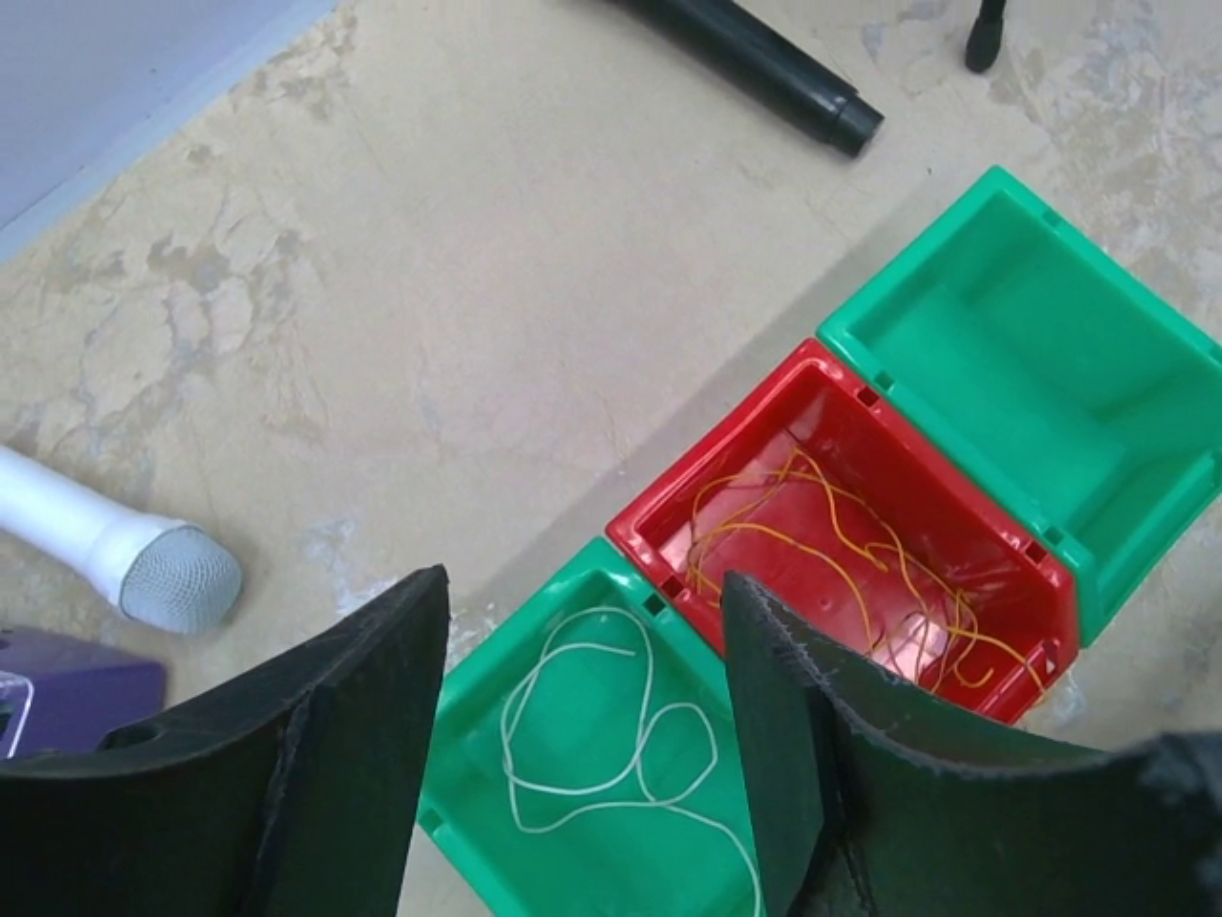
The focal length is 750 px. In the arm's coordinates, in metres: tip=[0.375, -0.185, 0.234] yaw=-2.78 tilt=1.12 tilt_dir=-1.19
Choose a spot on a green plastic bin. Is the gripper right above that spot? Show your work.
Green plastic bin: at (617, 860)
Going straight down, the gripper lands at: (615, 641)
Offset right in the picture ≈ 0.003 m
Offset up in the picture ≈ -0.095 m
Picture right, in the arm's axes = (cos(yaw), sin(yaw)) = (cos(-2.78), sin(-2.78)) = (-0.935, -0.354)
Picture up, in the arm's axes = (-sin(yaw), cos(yaw)) = (0.354, -0.935)
Move = offset right × picture right + offset up × picture up = 0.003 × (-0.935, -0.354) + (-0.095) × (0.354, -0.935) = (-0.036, 0.088) m
Goal = tip + move = (0.375, -0.185) + (-0.036, 0.088) = (0.339, -0.097) m
Length of the move = √((-0.036)² + 0.088²) = 0.095 m
Lined up (within 0.02 m)? 0.095 ≥ 0.02, so no
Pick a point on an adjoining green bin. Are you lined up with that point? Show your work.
Adjoining green bin: at (1045, 371)
Going straight down, the gripper lands at: (615, 641)
Offset right in the picture ≈ 0.223 m
Offset up in the picture ≈ 0.136 m
Picture right, in the arm's axes = (cos(yaw), sin(yaw)) = (cos(-2.78), sin(-2.78)) = (-0.935, -0.354)
Picture up, in the arm's axes = (-sin(yaw), cos(yaw)) = (0.354, -0.935)
Move = offset right × picture right + offset up × picture up = 0.223 × (-0.935, -0.354) + 0.136 × (0.354, -0.935) = (-0.160, -0.206) m
Goal = tip + move = (0.375, -0.185) + (-0.160, -0.206) = (0.215, -0.391) m
Length of the move = √((-0.160)² + (-0.206)²) = 0.261 m
Lined up (within 0.02 m)? 0.261 ≥ 0.02, so no
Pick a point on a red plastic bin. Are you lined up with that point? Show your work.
Red plastic bin: at (812, 409)
Going straight down, the gripper lands at: (615, 641)
Offset right in the picture ≈ 0.088 m
Offset up in the picture ≈ 0.098 m
Picture right, in the arm's axes = (cos(yaw), sin(yaw)) = (cos(-2.78), sin(-2.78)) = (-0.935, -0.354)
Picture up, in the arm's axes = (-sin(yaw), cos(yaw)) = (0.354, -0.935)
Move = offset right × picture right + offset up × picture up = 0.088 × (-0.935, -0.354) + 0.098 × (0.354, -0.935) = (-0.048, -0.123) m
Goal = tip + move = (0.375, -0.185) + (-0.048, -0.123) = (0.327, -0.308) m
Length of the move = √((-0.048)² + (-0.123)²) = 0.132 m
Lined up (within 0.02 m)? 0.132 ≥ 0.02, so no
